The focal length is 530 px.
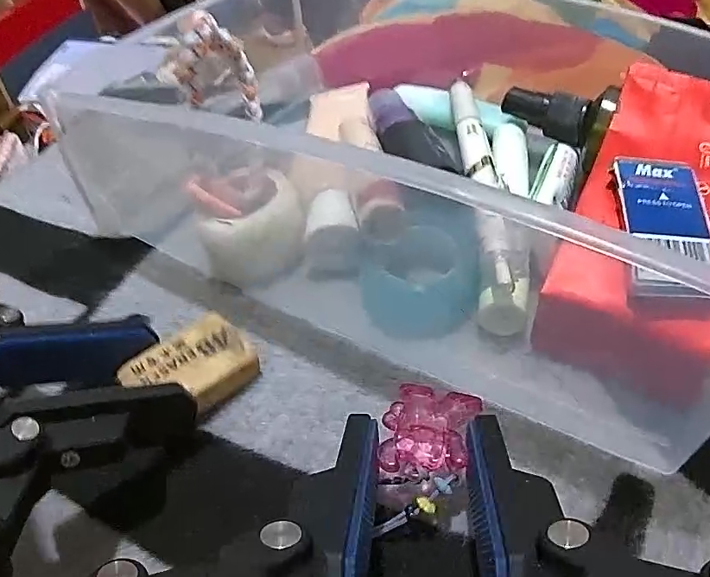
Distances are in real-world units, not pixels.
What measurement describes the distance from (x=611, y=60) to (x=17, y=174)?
0.337m

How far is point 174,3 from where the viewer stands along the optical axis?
1680 millimetres

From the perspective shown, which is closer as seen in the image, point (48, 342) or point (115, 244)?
point (48, 342)

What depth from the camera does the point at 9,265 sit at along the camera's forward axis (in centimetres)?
22.2

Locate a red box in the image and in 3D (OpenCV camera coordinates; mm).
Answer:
(674, 121), at (117, -64, 166)

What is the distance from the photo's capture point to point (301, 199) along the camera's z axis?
12.8cm

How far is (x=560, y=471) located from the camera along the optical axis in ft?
0.420

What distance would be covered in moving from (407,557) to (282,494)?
0.037m

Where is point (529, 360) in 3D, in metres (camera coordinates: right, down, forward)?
(0.041, 0.017, 0.122)

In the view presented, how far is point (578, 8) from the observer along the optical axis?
18.9cm

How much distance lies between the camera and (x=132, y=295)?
7.75 inches

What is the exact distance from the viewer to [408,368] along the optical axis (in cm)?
15.6

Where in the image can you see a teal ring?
[416, 282]

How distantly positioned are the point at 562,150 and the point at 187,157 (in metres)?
0.143

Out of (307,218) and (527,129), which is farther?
(527,129)

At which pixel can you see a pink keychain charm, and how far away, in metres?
(426, 429), 0.124 metres

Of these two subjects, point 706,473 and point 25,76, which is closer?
point 706,473

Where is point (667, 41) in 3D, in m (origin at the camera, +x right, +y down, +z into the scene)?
(0.124, -0.103, 0.174)

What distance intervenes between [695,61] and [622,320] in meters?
0.152

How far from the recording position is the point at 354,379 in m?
0.158
